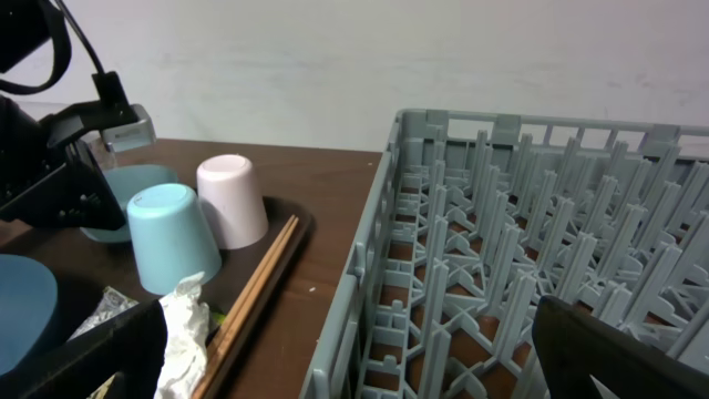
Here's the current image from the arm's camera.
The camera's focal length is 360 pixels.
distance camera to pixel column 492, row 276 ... 29 cm.
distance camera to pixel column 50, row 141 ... 28 cm.
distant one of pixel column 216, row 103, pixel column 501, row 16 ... Pixel column 216, row 103.
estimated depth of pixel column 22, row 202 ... 27 cm.
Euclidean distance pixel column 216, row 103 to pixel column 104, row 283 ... 38 cm.
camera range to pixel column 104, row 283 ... 34 cm.
